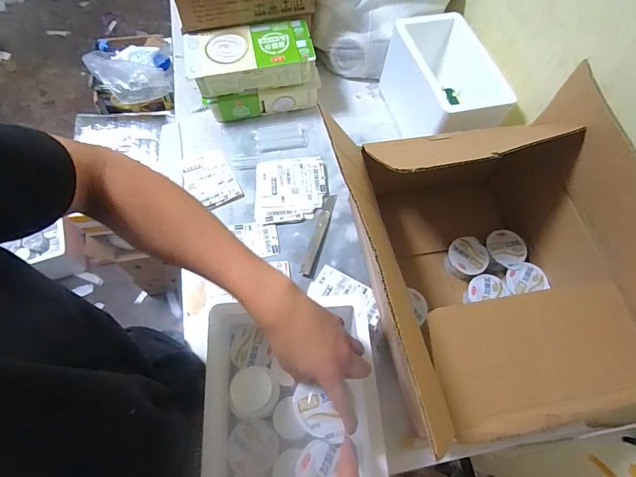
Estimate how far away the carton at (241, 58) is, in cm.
77.5
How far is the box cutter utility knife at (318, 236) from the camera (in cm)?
72.1
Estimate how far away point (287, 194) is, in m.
0.753
